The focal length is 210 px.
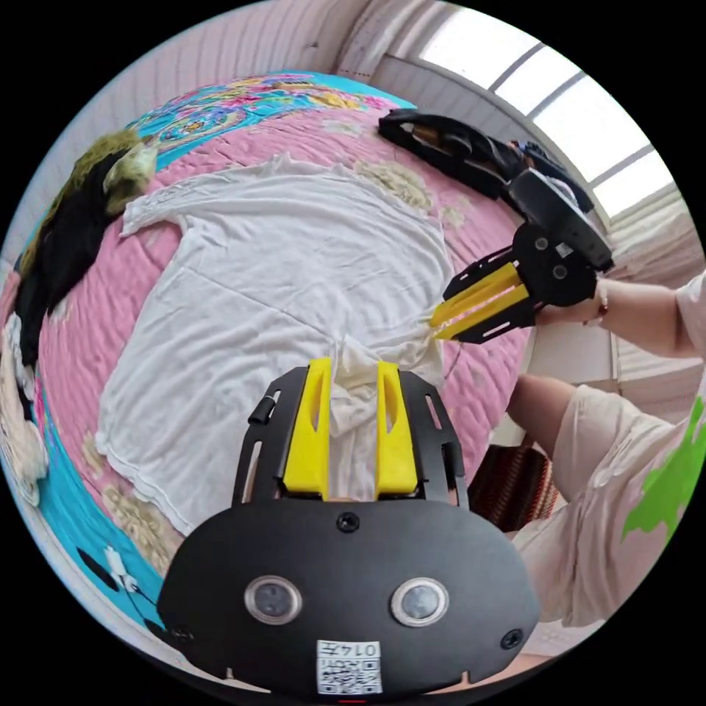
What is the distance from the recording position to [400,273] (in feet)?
0.952

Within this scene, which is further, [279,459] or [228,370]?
[228,370]

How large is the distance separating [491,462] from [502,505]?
148mm

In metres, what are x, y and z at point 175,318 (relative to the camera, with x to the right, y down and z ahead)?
(-0.217, -0.050, 0.190)

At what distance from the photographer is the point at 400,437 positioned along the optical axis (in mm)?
76

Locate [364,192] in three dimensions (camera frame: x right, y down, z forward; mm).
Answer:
(18, -319, 318)

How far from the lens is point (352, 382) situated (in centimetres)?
23.5

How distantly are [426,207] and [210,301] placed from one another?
1.428 ft

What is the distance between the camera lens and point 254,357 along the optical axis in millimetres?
213

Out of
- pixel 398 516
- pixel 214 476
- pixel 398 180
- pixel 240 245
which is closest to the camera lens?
pixel 398 516

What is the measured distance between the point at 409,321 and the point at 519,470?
0.560 meters

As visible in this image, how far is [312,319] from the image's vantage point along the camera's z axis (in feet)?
0.778

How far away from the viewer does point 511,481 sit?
1.389 feet

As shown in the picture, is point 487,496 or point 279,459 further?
point 487,496

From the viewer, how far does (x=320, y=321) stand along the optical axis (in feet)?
0.785

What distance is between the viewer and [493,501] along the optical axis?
0.429 meters

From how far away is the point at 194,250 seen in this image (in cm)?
20.5

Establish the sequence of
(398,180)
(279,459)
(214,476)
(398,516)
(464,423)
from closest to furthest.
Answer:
1. (398,516)
2. (279,459)
3. (214,476)
4. (464,423)
5. (398,180)

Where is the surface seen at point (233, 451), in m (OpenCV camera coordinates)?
(-0.132, 0.100, 0.188)

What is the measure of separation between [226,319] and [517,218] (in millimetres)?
897

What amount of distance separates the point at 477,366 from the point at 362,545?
32.9cm

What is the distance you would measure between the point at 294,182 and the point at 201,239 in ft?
0.622

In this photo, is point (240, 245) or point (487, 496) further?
point (487, 496)
